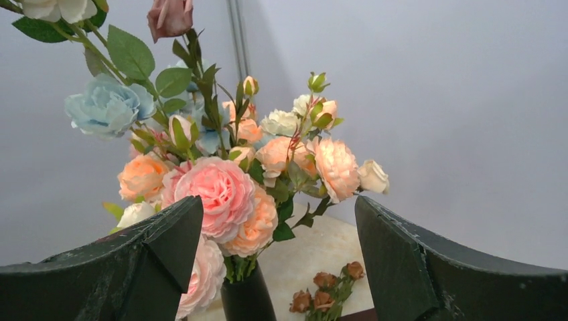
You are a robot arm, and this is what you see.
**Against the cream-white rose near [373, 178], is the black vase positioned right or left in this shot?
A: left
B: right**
A

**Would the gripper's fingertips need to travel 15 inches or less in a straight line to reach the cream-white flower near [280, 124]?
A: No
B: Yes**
B

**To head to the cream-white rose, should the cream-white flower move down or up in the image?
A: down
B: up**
A

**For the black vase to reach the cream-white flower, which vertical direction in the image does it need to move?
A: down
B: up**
B

